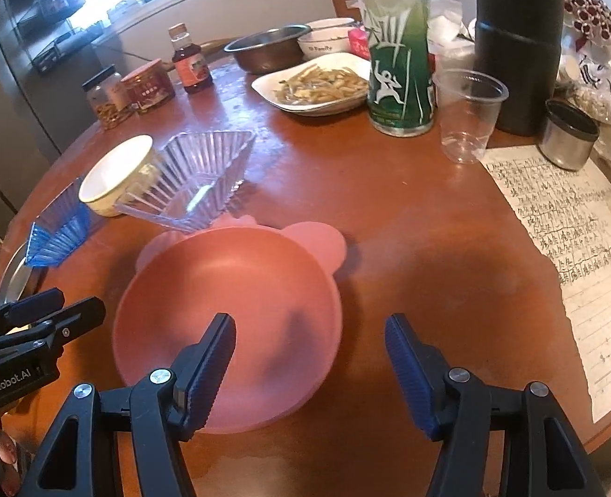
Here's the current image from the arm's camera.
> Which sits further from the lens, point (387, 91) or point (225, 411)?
Point (387, 91)
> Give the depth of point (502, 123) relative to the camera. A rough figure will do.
24cm
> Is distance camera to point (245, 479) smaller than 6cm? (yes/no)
No
